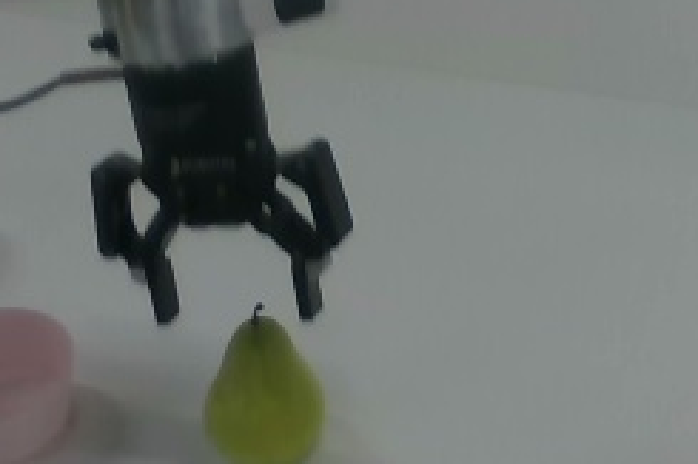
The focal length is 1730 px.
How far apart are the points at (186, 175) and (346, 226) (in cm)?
9.5
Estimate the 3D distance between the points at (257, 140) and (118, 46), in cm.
9.3
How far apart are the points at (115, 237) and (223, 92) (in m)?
0.126
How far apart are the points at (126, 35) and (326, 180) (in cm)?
13.8
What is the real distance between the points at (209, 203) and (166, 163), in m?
0.033
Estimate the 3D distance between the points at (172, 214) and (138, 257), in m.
0.041
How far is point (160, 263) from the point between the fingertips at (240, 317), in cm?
5.7
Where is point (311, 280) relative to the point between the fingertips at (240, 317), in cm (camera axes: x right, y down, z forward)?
4.2, -2.4, -3.2
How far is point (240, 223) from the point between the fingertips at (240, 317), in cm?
6.5
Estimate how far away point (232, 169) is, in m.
0.967
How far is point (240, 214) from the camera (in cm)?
96.8
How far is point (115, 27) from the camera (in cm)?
92.9
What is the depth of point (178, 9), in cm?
91.4
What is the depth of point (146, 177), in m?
0.987
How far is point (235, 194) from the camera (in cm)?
96.3
